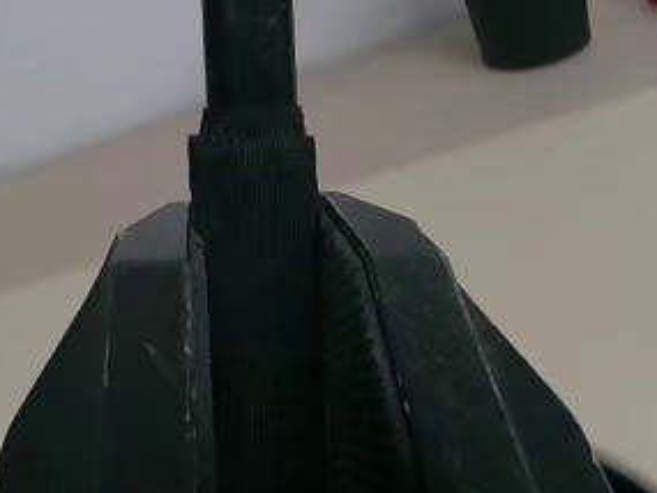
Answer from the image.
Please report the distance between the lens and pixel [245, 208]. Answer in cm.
9.1
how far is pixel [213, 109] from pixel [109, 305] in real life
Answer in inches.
1.1
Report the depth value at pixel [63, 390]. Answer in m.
0.068
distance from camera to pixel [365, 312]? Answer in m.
0.076
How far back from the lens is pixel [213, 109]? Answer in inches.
3.7
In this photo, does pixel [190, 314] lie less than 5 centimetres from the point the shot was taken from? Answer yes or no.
No
